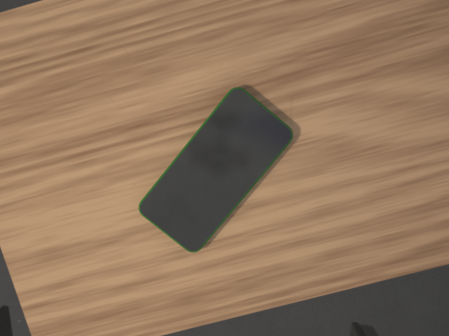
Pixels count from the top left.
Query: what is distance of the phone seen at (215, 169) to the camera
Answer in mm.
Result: Around 369 mm.
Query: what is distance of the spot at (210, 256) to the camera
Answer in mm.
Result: Around 389 mm.
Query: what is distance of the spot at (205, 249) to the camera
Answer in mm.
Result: Around 388 mm.
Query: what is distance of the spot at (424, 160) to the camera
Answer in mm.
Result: Around 376 mm.
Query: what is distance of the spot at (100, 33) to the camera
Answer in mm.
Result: Around 362 mm.
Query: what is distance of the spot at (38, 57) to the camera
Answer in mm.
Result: Around 365 mm.
